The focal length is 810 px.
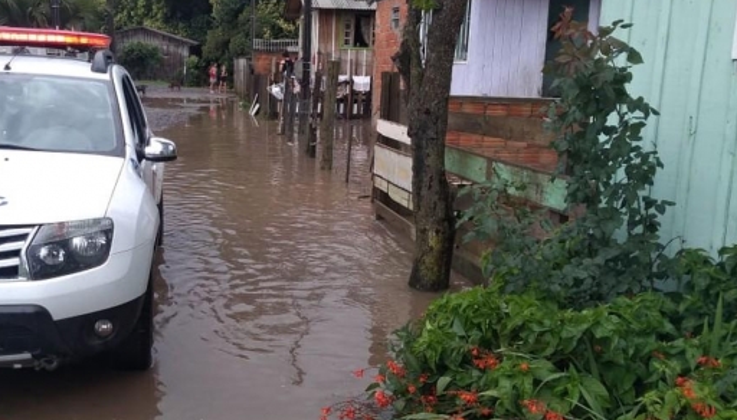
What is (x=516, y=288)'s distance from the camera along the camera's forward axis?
4.53 m

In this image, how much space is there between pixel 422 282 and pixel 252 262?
1.80 m

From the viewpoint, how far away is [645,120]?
4.67m

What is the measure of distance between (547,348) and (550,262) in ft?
2.77

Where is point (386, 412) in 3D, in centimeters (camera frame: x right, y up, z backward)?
(10, -111, -447)

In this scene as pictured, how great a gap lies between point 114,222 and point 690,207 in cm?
326

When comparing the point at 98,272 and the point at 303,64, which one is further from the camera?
the point at 303,64

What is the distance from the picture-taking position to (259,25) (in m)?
44.3

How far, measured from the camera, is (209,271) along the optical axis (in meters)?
7.40

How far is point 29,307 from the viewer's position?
3.85 metres

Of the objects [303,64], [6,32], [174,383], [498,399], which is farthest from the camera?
[303,64]

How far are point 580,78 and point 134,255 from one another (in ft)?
8.43

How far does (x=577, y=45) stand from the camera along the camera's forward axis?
4.41m

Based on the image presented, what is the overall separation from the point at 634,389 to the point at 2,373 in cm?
355

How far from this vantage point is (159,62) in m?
52.4

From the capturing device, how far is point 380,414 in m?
4.43

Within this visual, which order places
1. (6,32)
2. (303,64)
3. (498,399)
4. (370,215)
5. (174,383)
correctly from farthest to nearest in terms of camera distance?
(303,64) → (370,215) → (6,32) → (174,383) → (498,399)

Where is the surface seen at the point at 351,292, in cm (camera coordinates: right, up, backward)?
(-14, -71, -696)

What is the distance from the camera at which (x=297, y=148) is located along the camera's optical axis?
17783mm

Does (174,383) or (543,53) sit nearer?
(174,383)

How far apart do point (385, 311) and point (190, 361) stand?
1815mm

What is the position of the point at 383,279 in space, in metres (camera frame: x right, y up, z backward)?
(0.14, -0.63, -7.38)

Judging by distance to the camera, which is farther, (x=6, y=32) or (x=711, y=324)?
(x=6, y=32)
